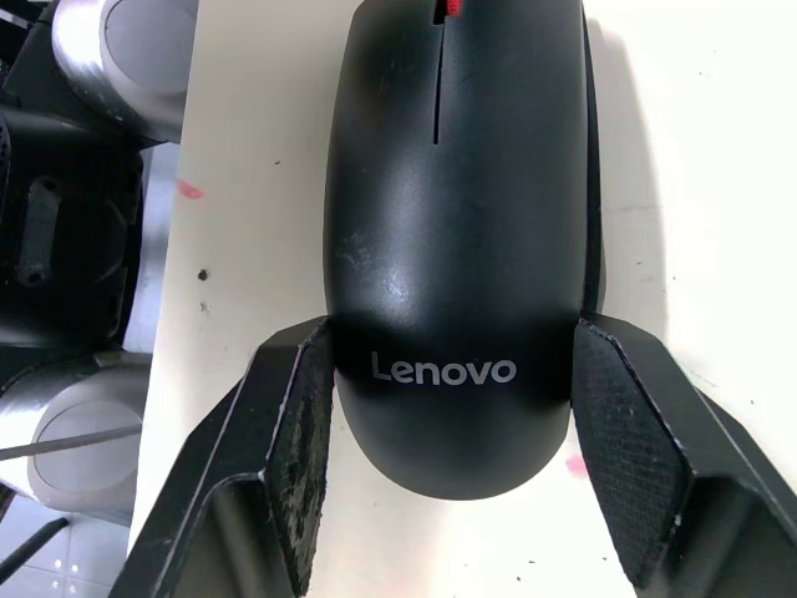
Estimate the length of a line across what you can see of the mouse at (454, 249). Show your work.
Physical size ≈ 5.2 cm
Edges: (324, 249), (585, 249)
Size in pixels = 585 − 324 = 261 px
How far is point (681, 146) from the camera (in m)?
0.118
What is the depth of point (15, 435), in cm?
25.0
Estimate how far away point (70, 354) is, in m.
0.282
